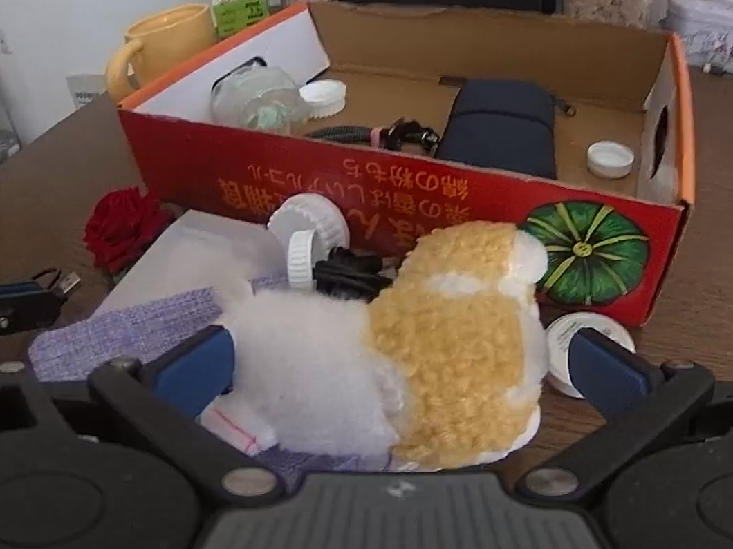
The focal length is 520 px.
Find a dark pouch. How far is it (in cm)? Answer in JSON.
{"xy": [503, 121], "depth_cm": 31.2}
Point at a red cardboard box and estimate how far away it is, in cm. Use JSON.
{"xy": [610, 236], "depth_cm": 19.1}
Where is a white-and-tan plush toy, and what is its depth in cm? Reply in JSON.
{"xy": [427, 376], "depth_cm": 13.5}
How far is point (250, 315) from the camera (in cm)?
14.4
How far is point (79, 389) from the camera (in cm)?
7.6
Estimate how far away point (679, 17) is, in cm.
44.4
